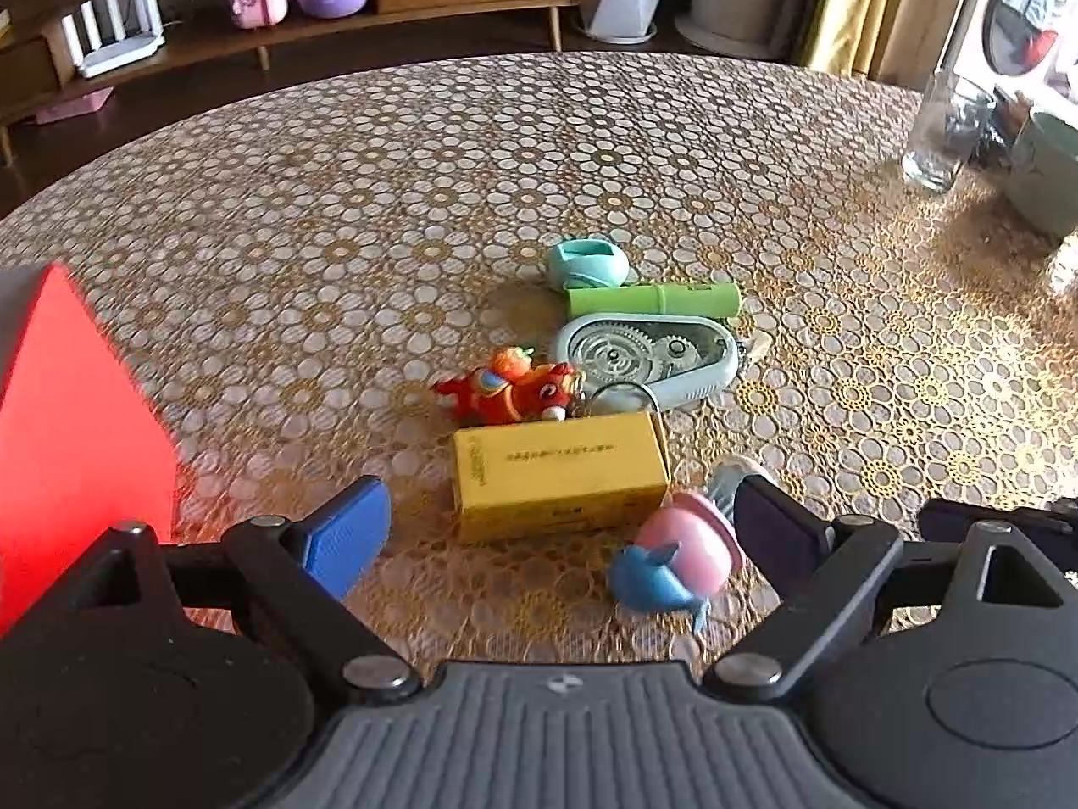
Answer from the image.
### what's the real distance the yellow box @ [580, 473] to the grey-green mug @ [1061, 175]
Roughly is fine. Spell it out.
forty-one centimetres

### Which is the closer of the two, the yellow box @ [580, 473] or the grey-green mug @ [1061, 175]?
the yellow box

